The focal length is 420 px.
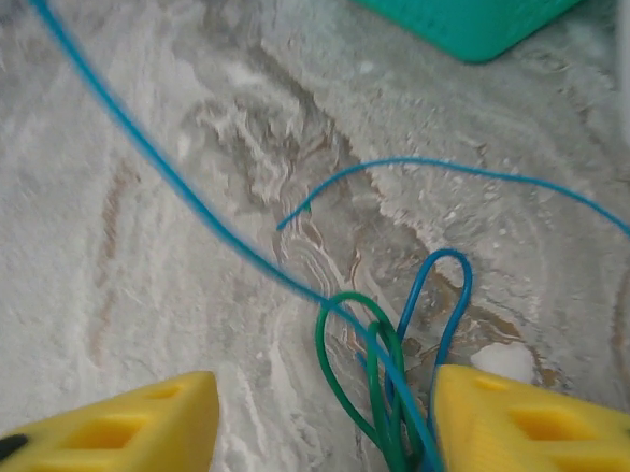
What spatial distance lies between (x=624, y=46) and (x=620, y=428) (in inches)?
4.75

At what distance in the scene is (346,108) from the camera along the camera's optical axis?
0.742ft

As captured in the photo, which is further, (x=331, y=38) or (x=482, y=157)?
(x=331, y=38)

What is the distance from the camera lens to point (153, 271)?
19.9cm

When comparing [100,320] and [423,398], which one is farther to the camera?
[100,320]

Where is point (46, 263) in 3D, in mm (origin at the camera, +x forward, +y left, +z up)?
(220, 140, -15)

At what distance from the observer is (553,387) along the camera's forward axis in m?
0.132

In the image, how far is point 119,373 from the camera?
0.573ft

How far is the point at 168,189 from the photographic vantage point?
0.744 ft

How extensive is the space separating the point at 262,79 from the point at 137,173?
95 millimetres

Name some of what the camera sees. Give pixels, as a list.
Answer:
- thin green wire [339,391]

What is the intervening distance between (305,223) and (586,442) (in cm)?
14.3

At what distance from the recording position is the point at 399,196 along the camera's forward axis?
0.187 metres

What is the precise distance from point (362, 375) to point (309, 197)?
87mm

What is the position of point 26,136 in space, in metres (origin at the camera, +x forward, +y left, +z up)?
(0.293, 0.202, 0.070)

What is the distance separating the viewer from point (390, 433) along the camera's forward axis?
13.5 centimetres

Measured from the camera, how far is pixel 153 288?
0.194m

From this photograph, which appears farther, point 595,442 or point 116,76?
point 116,76
